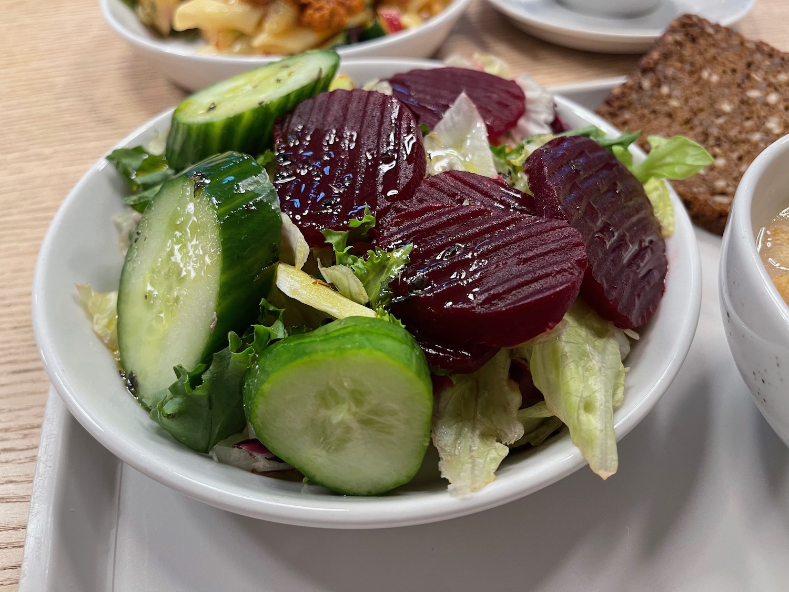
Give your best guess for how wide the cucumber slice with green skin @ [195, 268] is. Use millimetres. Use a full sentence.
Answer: Width-wise, the cucumber slice with green skin @ [195, 268] comes in at 35 mm.
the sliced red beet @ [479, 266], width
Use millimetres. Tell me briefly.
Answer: Measured across, the sliced red beet @ [479, 266] comes to 50 mm.
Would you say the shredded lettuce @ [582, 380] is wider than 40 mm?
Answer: no
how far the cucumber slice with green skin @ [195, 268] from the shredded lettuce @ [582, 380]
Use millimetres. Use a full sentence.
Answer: Measured point to point, the cucumber slice with green skin @ [195, 268] and the shredded lettuce @ [582, 380] are 99 mm apart.
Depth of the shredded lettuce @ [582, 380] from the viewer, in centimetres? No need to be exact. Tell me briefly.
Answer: The shredded lettuce @ [582, 380] sits 20 cm from the camera.
